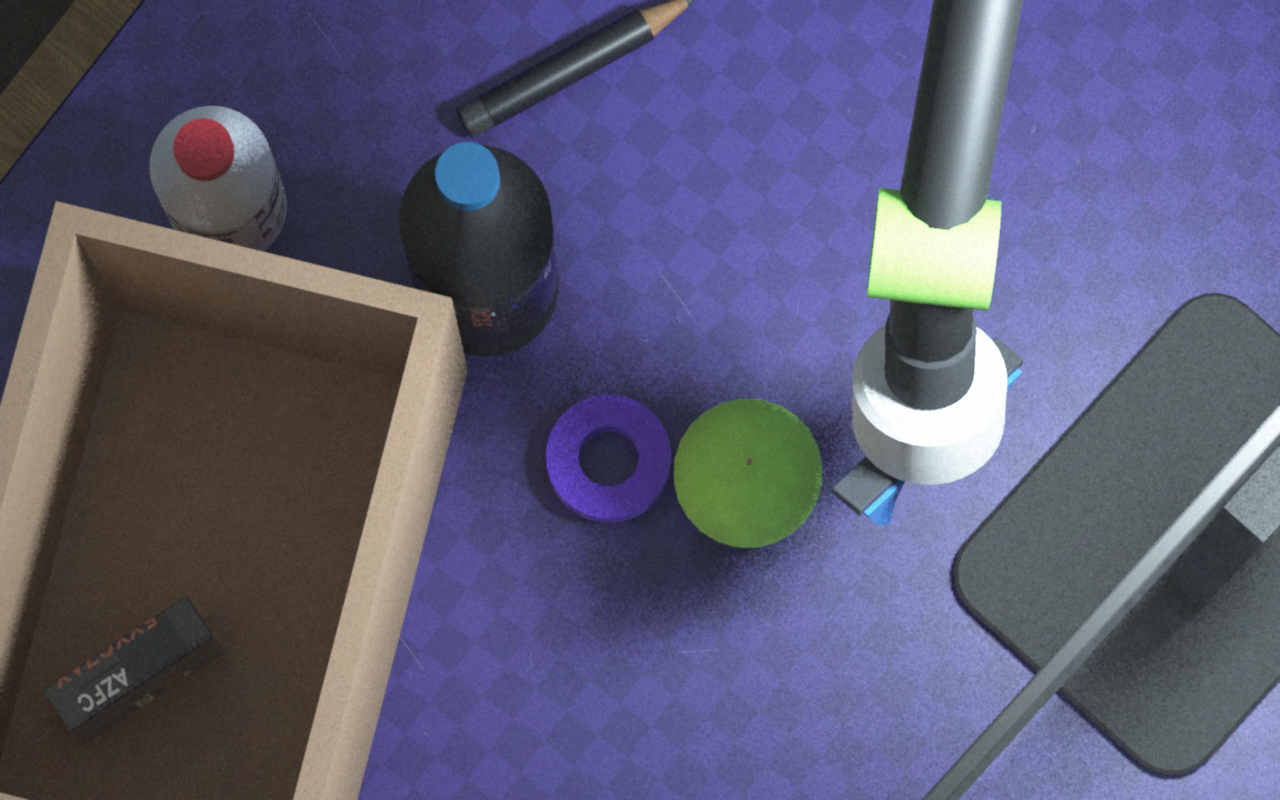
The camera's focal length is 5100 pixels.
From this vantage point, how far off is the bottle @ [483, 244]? 2.49 meters
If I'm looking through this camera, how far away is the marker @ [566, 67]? 2.72 meters
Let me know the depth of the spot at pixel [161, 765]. 2.68 meters
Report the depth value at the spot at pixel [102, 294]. 2.63 meters
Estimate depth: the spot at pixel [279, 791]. 2.67 meters
